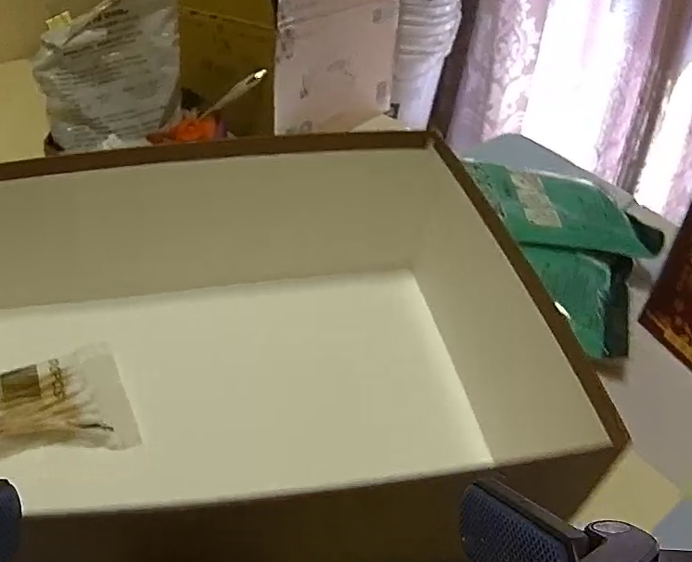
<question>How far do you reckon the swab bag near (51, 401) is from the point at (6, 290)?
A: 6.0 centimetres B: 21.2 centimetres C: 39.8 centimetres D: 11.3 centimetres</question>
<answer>D</answer>
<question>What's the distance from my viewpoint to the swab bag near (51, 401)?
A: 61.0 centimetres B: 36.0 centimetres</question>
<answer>B</answer>
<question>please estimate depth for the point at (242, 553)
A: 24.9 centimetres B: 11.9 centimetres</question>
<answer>A</answer>
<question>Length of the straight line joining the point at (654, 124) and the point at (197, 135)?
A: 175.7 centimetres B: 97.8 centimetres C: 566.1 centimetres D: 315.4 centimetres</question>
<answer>B</answer>
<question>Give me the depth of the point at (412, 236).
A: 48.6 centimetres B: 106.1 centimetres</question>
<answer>A</answer>
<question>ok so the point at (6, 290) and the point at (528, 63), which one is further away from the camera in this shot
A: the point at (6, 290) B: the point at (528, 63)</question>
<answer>B</answer>
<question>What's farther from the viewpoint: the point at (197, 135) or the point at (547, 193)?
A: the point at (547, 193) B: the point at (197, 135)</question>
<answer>B</answer>
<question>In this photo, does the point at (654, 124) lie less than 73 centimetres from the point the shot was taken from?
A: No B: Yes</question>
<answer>A</answer>
